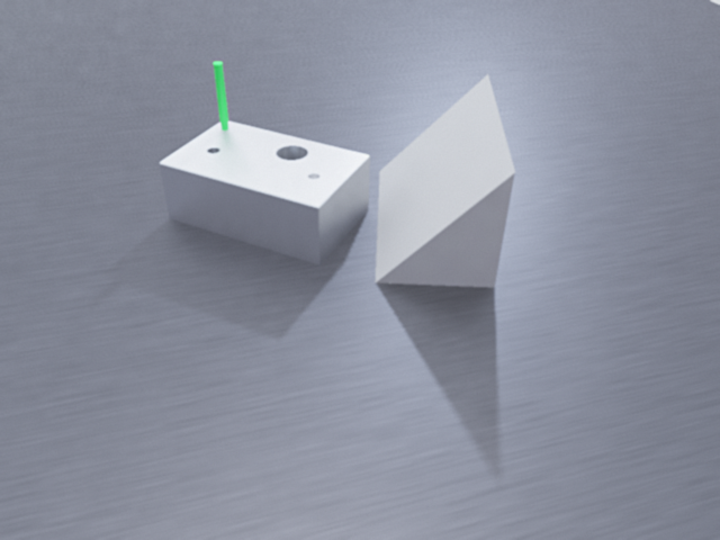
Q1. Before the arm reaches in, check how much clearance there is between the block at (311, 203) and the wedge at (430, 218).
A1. 0.2 inches

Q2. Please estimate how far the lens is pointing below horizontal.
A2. 38°

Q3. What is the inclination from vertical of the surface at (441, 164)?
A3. 42°

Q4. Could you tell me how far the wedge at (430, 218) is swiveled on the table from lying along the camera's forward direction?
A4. 2°

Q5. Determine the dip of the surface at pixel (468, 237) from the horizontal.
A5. 90°

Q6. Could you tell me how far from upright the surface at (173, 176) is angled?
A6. 0°

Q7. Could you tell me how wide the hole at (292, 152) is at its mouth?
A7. 0.7 inches

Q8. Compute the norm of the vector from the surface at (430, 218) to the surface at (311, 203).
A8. 2.2 inches

